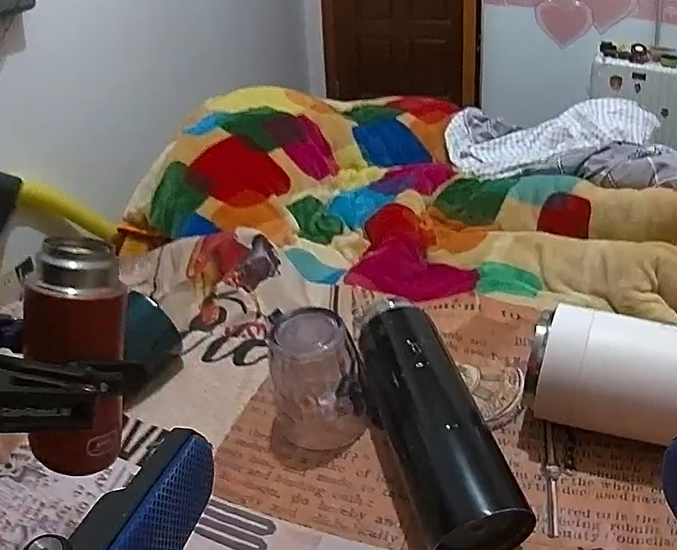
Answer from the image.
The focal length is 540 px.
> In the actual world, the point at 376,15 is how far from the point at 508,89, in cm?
101.7 cm
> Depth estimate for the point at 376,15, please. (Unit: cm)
263.6 cm
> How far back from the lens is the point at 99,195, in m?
1.643 m
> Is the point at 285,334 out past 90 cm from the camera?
no
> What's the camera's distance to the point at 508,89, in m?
2.014 m
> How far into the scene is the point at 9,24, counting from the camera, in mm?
1159 mm
